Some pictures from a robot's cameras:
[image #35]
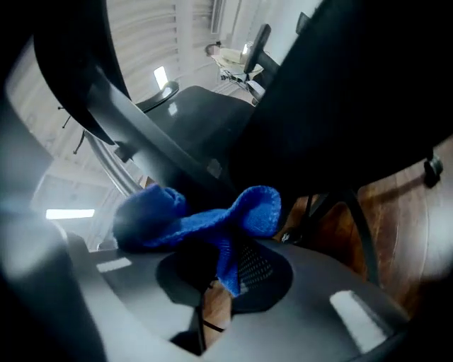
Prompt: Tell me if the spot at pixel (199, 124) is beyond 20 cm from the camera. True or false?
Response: True

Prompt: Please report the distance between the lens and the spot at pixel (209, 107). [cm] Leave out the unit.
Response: 41.0

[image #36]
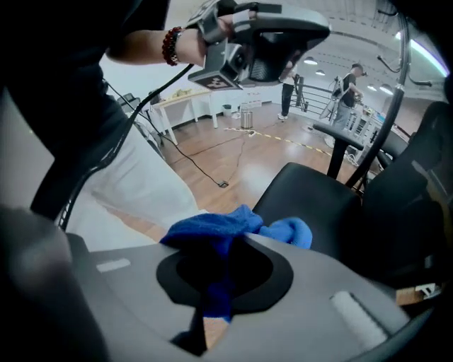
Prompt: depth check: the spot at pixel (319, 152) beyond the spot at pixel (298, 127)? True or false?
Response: False

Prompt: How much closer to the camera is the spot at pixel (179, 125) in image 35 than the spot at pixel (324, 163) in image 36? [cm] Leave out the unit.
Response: 82.3

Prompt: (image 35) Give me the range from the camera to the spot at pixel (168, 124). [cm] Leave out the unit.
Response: 35.7

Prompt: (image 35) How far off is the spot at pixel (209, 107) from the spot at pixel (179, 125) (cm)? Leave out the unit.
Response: 15.9

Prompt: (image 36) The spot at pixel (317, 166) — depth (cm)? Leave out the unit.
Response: 117.1

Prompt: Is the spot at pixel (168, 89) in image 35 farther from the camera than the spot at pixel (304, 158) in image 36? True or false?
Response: False

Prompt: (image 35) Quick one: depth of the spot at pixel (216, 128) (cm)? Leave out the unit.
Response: 36.1

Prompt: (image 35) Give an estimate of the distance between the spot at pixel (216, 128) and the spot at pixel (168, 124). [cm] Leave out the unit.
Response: 19.3

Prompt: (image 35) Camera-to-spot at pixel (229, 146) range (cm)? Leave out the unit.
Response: 34.0

